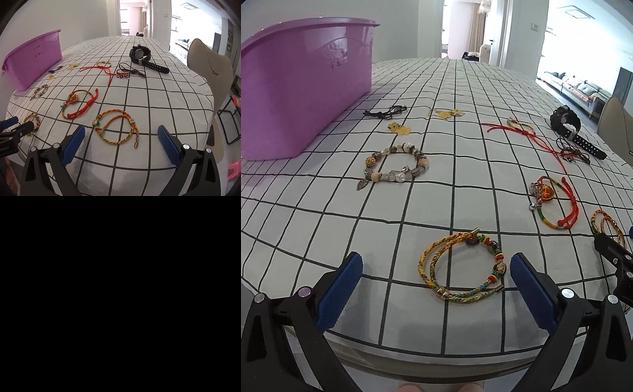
What depth does the camera see the round charm @ (73,98) at?
about 156 millimeters
What depth does the camera see the spot at (111,154) at?
about 98 millimeters
What depth does the camera see the flower pendant @ (120,77) at?
about 207 millimeters
What depth does the camera see the spot at (103,61) at?
about 284 millimeters
What depth does the camera see the spot at (136,103) at?
about 152 millimeters
What depth does the camera see the spot at (125,86) at?
about 185 millimeters
